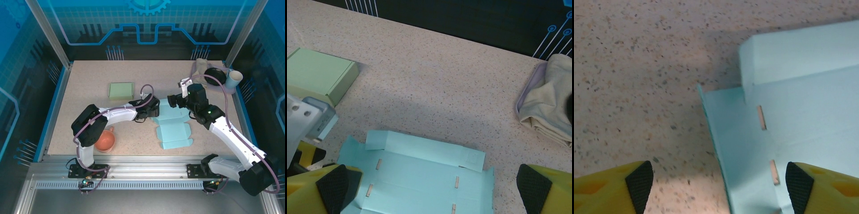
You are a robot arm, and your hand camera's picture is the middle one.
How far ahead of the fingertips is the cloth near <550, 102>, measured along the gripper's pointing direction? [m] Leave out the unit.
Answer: 0.263
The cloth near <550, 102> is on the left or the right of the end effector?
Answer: right
